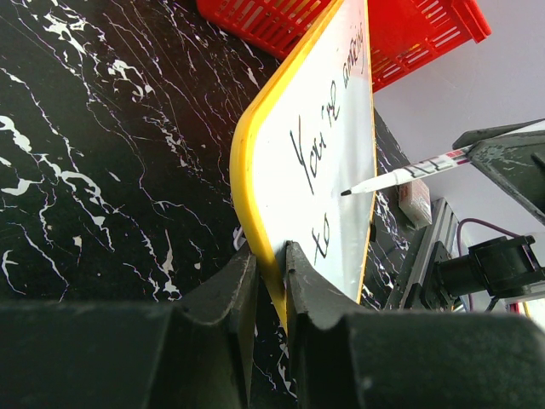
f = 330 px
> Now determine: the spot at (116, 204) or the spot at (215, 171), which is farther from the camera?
The spot at (215, 171) is the more distant one.
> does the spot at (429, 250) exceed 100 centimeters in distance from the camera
No
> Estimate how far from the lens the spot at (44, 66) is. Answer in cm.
The spot at (44, 66) sits about 25.4 centimeters away.
